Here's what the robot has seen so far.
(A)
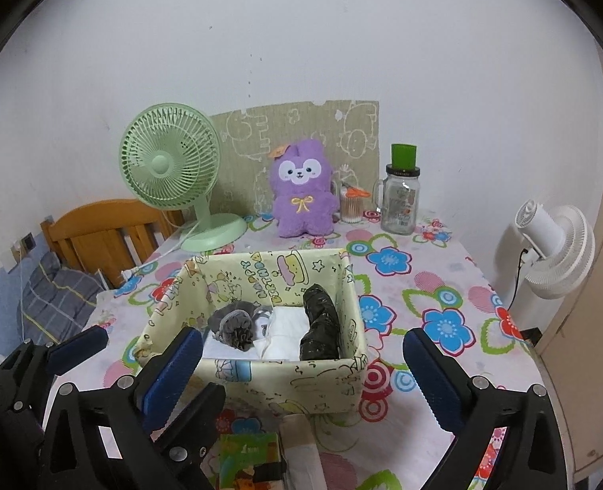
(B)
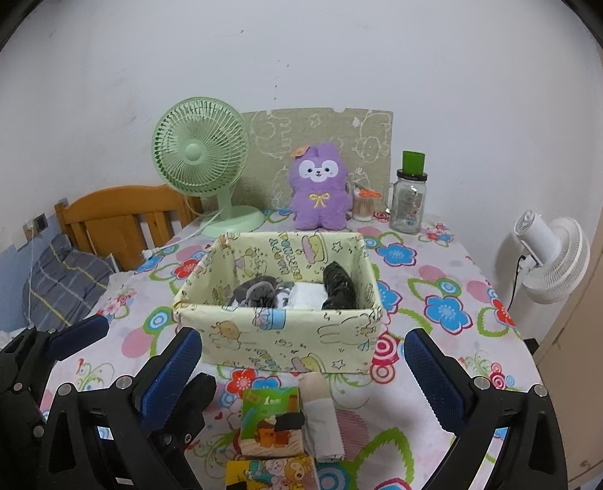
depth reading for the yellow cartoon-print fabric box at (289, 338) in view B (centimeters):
20.5
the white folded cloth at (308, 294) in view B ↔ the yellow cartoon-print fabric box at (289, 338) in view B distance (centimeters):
11.0
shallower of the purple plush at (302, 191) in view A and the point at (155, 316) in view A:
point at (155, 316) in view A
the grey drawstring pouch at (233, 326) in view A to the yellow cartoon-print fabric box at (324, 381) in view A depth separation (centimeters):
10.0
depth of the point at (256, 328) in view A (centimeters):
27.7
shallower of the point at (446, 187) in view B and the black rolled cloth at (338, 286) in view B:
black rolled cloth at (338, 286) in view B
